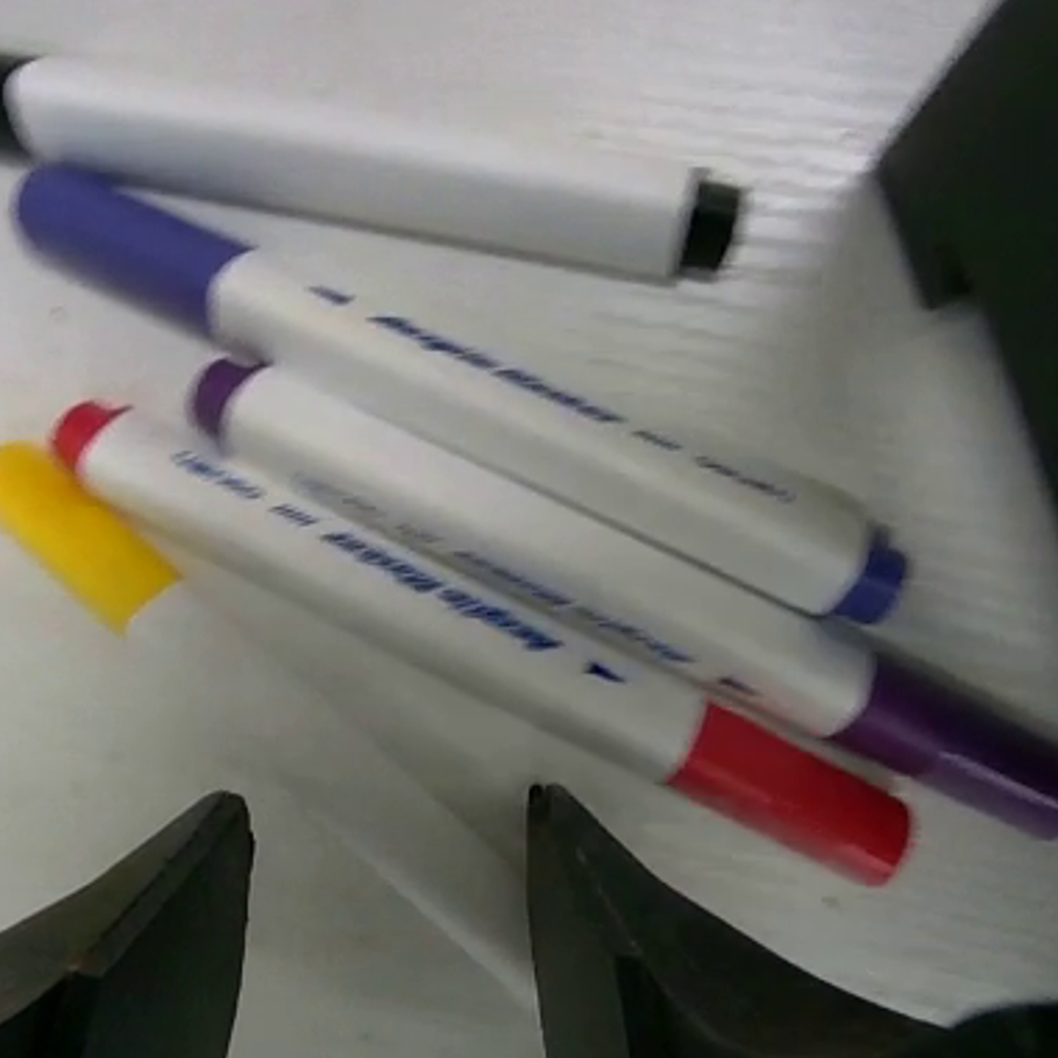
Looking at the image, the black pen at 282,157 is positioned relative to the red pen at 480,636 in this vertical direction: up.
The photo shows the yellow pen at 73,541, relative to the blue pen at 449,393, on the left.
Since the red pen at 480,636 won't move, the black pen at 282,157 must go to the right in the image to meet it.
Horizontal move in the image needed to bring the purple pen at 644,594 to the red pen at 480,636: left.
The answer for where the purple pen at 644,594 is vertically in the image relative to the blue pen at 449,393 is down.
